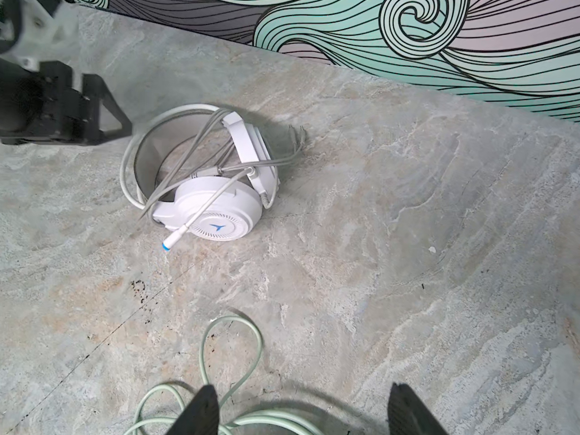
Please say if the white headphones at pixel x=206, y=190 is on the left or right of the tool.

left

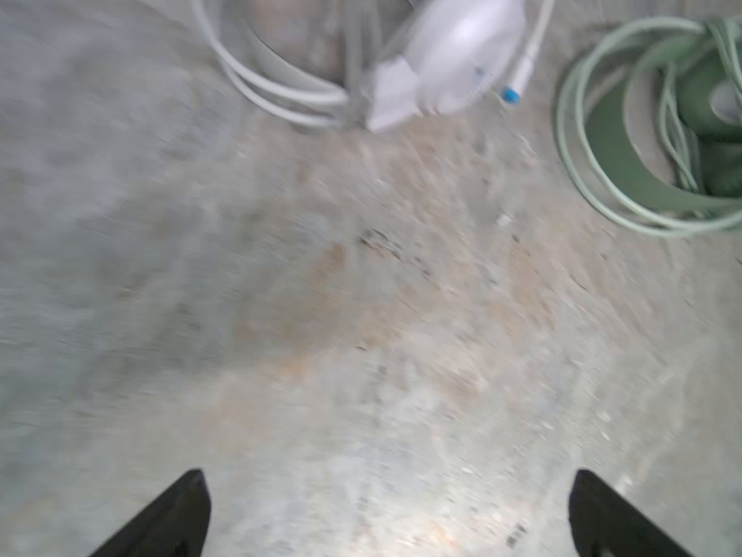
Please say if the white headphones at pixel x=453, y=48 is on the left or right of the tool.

right

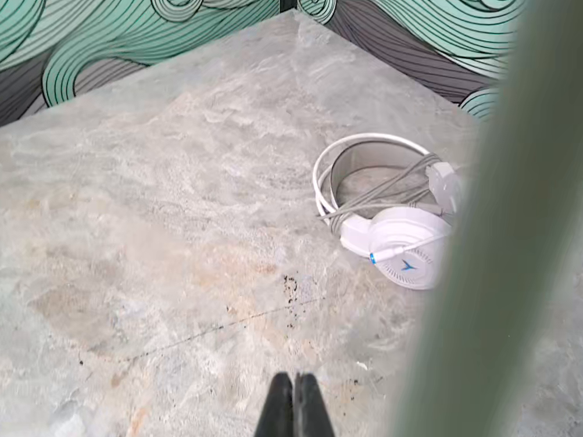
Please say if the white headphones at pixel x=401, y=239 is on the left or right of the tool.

right

